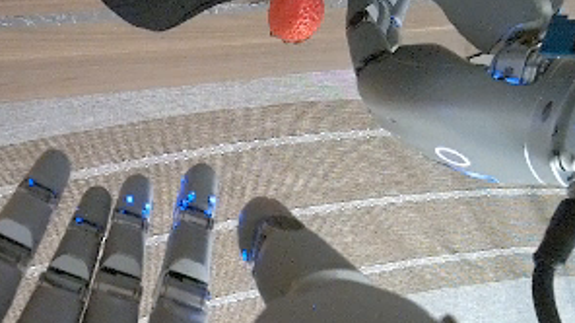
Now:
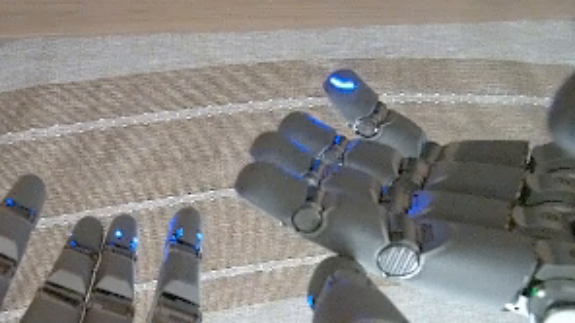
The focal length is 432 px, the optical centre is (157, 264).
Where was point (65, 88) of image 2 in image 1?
[4, 150]
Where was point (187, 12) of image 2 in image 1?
[115, 77]
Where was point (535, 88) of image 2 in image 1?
hidden
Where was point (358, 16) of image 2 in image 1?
[273, 69]
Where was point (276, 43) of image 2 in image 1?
[203, 96]
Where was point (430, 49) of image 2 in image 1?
[342, 92]
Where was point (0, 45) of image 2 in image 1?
out of view
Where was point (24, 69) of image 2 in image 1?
out of view
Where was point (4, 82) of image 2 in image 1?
out of view
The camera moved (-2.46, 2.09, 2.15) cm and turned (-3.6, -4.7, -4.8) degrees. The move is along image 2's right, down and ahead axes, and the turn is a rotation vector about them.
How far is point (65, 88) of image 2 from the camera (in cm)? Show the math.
Same point in image 1: (4, 150)
Lens distortion: small, but non-square pixels can throw off triangulation
Depth by eye ≈ 58.3 cm
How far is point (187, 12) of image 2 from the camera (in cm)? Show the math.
Same point in image 1: (115, 77)
Lens distortion: small, but non-square pixels can throw off triangulation
Depth by eye ≈ 50.9 cm
